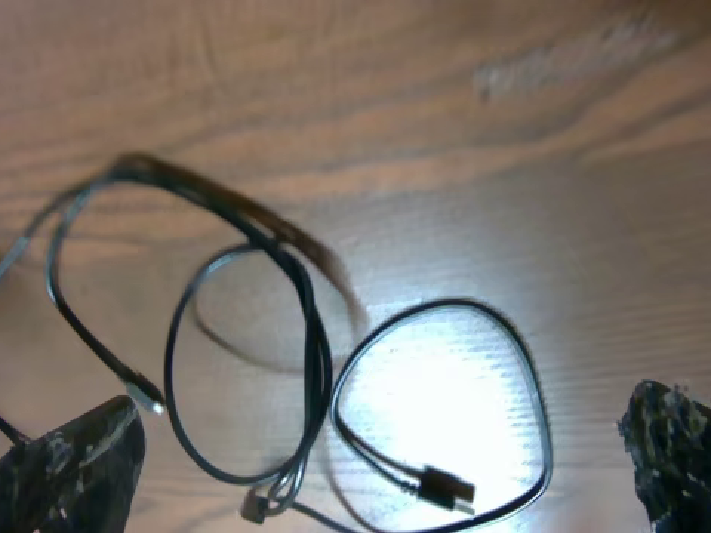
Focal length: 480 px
the spot at pixel [571, 252] z distance from camera - 22.6 cm
the spot at pixel [46, 277] depth estimate - 31.6 cm
the spot at pixel [376, 145] depth - 23.8 cm
the spot at pixel [40, 165] observed depth - 29.4 cm
